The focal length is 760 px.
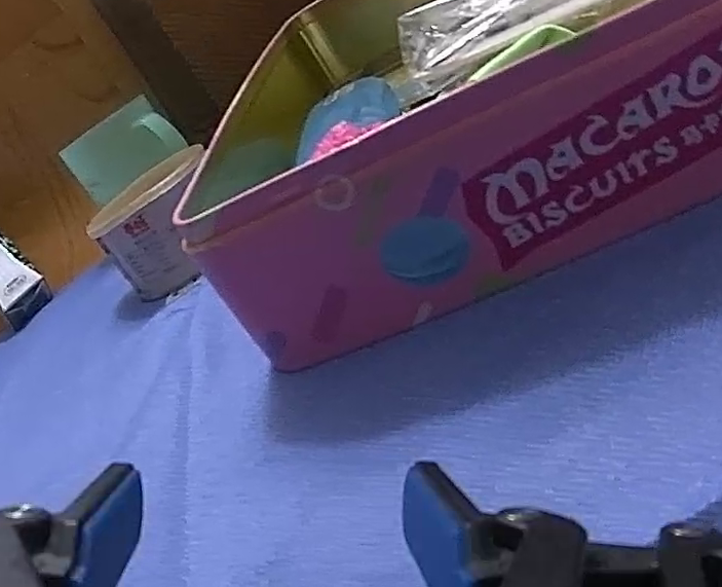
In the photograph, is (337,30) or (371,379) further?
(337,30)

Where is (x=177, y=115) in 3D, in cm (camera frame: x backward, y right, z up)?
(-60.5, -14.9, 14.7)

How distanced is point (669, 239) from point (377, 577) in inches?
5.21

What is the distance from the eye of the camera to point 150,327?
1.275 feet

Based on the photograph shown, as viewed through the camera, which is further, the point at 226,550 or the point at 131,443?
the point at 131,443

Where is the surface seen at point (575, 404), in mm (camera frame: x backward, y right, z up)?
(-194, 57, -29)

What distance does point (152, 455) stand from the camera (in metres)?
0.282

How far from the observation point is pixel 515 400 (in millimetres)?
207

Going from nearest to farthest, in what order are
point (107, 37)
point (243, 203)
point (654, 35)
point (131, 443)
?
point (654, 35), point (243, 203), point (131, 443), point (107, 37)

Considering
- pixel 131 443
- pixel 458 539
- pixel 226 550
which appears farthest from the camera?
pixel 131 443

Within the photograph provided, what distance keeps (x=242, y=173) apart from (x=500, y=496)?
199mm

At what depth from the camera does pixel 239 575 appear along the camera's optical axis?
0.678 feet

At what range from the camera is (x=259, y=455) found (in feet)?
0.817

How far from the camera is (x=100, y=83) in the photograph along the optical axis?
0.609 m

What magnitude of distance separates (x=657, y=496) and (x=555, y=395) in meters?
0.049

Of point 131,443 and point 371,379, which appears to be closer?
point 371,379

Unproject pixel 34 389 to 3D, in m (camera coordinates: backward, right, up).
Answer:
(-0.429, -0.195, -0.058)

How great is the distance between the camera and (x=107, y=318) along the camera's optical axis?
447 millimetres

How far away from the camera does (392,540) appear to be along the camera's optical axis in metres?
0.189

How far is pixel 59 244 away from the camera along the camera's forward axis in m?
0.649

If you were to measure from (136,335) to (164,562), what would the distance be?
188 mm

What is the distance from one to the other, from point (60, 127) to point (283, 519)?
1.682 ft

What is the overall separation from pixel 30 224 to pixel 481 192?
1.776 feet
